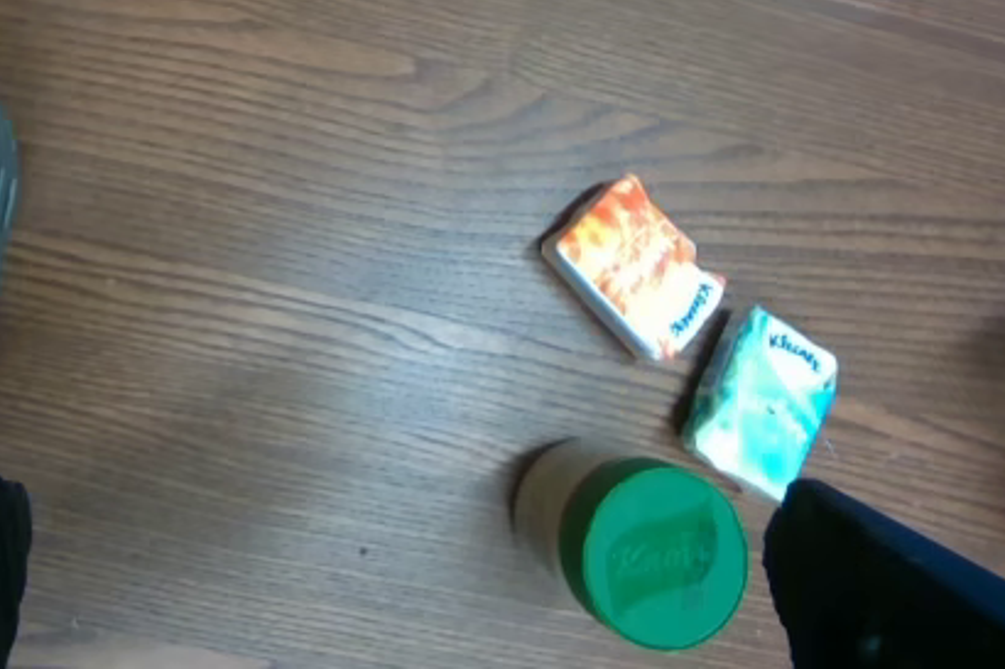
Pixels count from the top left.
Moving the teal packet at [768, 383] which way, left or right, would make it more off-centre in the picture?
right
To centre the teal packet at [768, 383], which direction would be counterproductive to pan, right or left?
left
